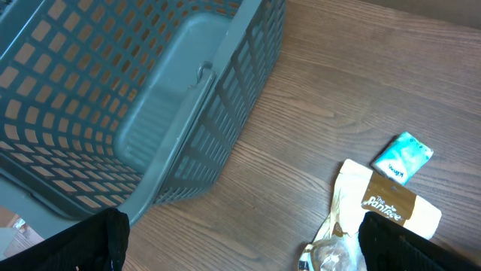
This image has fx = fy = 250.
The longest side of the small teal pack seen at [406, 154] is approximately 76 millimetres.
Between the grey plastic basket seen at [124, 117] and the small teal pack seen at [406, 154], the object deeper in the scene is the grey plastic basket.
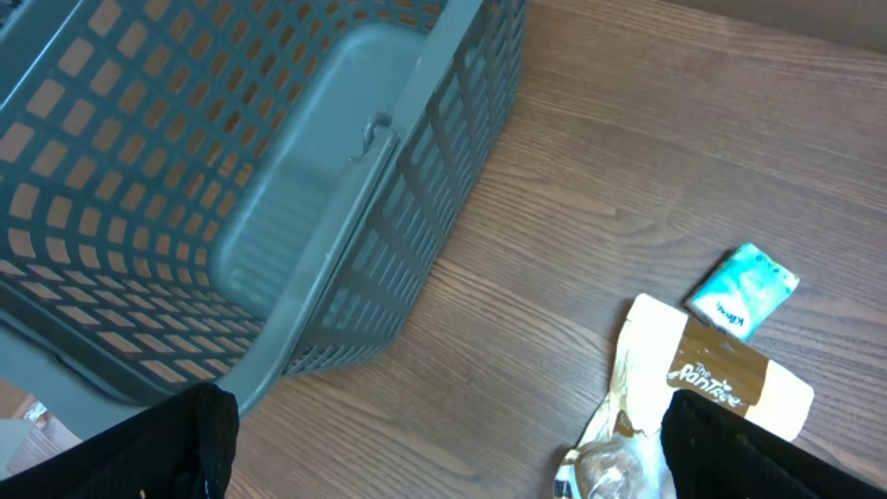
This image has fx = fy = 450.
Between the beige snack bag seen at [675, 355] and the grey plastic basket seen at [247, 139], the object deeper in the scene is the grey plastic basket.
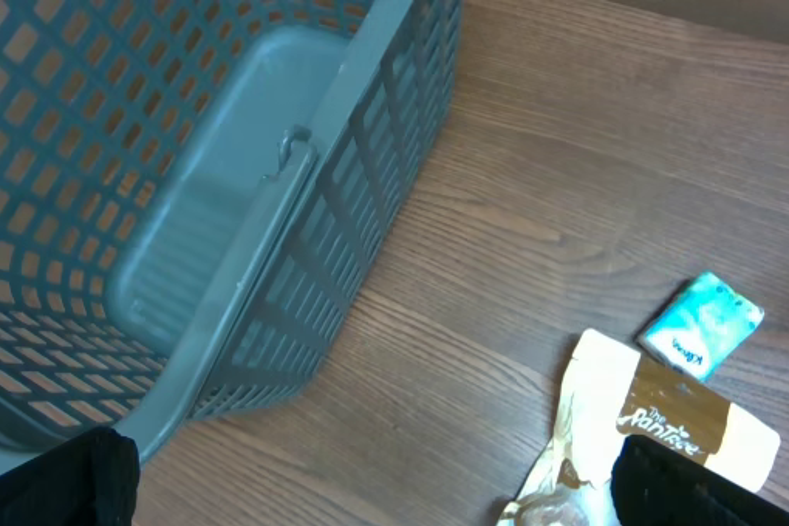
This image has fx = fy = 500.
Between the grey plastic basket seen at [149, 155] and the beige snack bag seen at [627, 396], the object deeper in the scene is the grey plastic basket.
